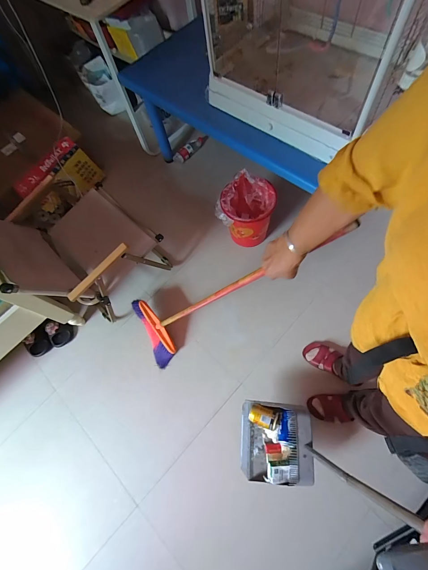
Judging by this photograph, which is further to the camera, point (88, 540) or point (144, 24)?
point (144, 24)

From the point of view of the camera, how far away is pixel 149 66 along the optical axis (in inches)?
43.70

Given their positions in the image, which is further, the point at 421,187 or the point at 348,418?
the point at 348,418

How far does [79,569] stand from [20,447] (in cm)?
52.5

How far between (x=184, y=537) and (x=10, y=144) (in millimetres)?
1959

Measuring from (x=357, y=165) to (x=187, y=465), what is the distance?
1186mm

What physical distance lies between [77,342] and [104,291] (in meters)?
0.356

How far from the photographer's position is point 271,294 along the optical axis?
1214 millimetres

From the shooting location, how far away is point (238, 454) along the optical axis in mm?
1102

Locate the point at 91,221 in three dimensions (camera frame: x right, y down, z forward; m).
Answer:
(-0.539, -0.278, 1.193)

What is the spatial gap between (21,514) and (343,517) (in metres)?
1.288

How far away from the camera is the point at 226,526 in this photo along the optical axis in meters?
1.014

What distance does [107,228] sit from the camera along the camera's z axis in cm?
119.1

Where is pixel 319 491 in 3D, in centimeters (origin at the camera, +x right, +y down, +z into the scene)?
(37.7, 73.5, 97.0)

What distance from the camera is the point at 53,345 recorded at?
125.5cm

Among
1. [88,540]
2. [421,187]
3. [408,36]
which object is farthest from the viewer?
[88,540]

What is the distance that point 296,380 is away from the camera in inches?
46.72

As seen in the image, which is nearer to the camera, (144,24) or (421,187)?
(421,187)

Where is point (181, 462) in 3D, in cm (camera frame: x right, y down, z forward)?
(-13.2, 71.4, 109.1)

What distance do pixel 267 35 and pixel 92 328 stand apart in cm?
141.6

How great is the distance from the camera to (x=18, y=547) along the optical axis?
1101 mm

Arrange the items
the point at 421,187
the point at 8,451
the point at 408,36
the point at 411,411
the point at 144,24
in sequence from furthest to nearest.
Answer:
the point at 144,24
the point at 8,451
the point at 408,36
the point at 411,411
the point at 421,187

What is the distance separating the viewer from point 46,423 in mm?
1191
